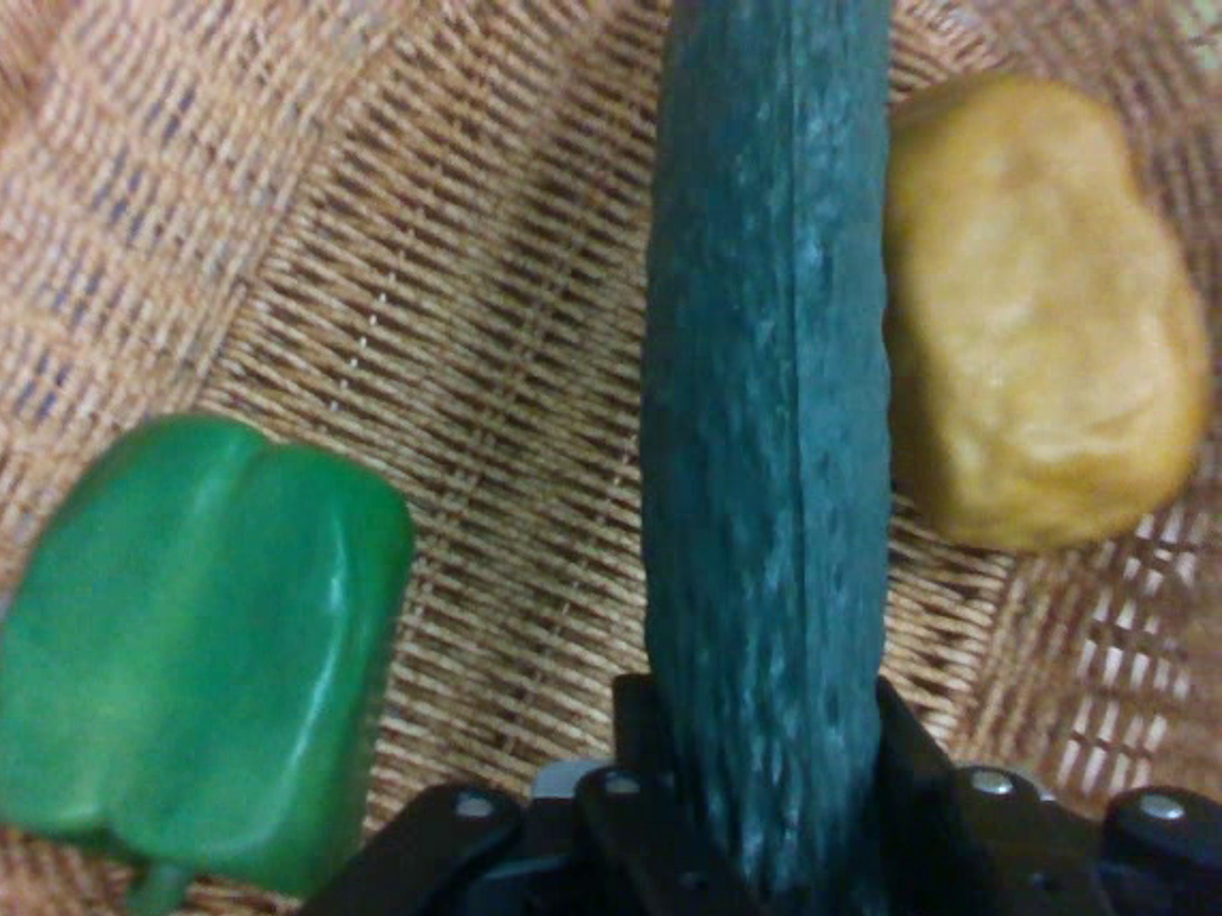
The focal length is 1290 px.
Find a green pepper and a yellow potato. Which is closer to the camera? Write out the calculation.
Green pepper: at (195, 653), depth ≈ 20.4 cm
Yellow potato: at (1041, 313), depth ≈ 22.7 cm
Depths: 20.4 < 22.7
Closer to the camera: green pepper
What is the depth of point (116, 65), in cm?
25.4
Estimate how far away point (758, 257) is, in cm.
15.5
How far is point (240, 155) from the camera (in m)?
0.277
